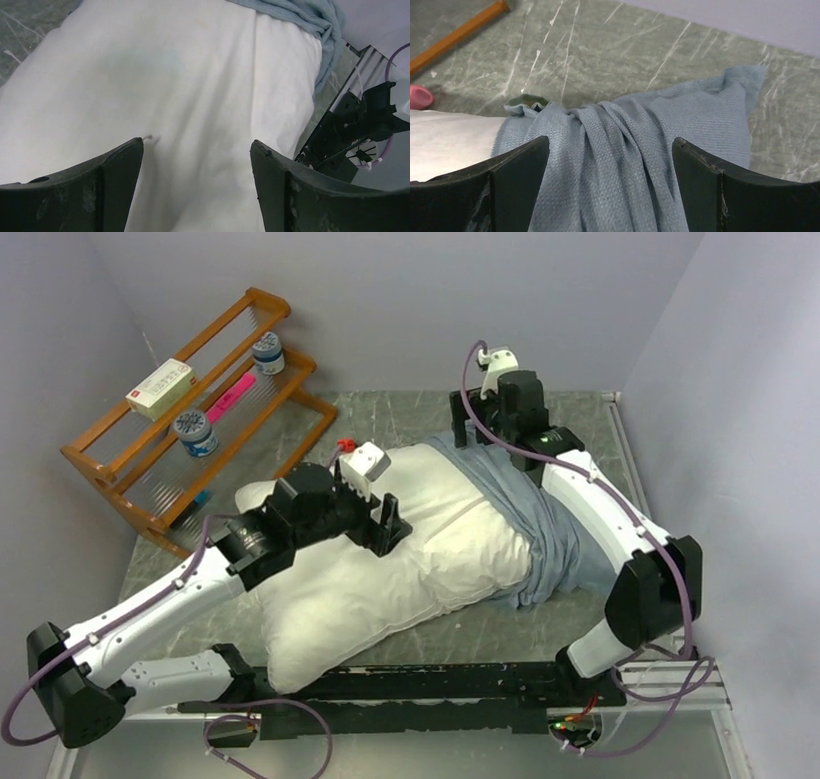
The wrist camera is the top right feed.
What's the camera depth reading for pixel [697, 176]? Measure in mm.
101 millimeters.
What's the camera depth reading for the green marbled table at pixel [613, 43]? Measure in mm.
425 millimeters.
What's the camera depth reading for pixel [796, 127]? Measure in mm.
391 millimeters.
What's the camera depth reading for pixel [471, 168]? Measure in mm.
88 millimeters.
What's the camera depth reading for pixel [686, 12]? Measure in mm.
427 millimeters.
